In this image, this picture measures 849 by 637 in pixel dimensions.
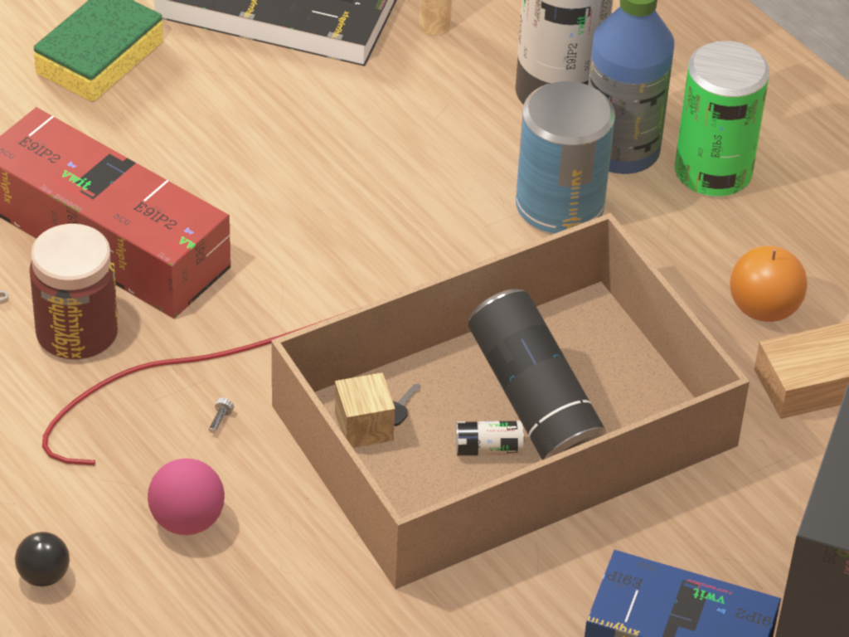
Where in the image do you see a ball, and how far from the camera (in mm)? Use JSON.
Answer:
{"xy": [41, 559], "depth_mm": 2029}

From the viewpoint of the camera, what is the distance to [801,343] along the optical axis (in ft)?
7.22

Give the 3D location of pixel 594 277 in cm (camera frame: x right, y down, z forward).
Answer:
(13.7, -3.3, 227.3)

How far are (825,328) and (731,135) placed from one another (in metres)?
0.19

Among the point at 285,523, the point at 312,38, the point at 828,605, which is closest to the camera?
the point at 828,605

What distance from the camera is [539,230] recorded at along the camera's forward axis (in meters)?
2.32

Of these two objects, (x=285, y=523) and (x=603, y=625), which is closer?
(x=603, y=625)

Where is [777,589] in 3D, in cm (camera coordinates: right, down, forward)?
(26.0, 19.9, 207.8)

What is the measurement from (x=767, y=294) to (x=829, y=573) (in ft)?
1.59

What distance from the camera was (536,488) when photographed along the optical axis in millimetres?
2070

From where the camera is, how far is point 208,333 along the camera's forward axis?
2231 millimetres

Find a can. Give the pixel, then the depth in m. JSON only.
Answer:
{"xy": [721, 119], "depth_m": 2.285}

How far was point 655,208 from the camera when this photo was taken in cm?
234.4

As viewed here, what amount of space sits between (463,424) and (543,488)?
9.8 centimetres

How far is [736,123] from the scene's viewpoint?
229.0 cm

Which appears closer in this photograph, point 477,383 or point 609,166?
point 477,383

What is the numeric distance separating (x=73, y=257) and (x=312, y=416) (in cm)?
22.5

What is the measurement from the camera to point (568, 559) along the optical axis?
2.09m

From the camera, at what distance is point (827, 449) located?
1.80 m
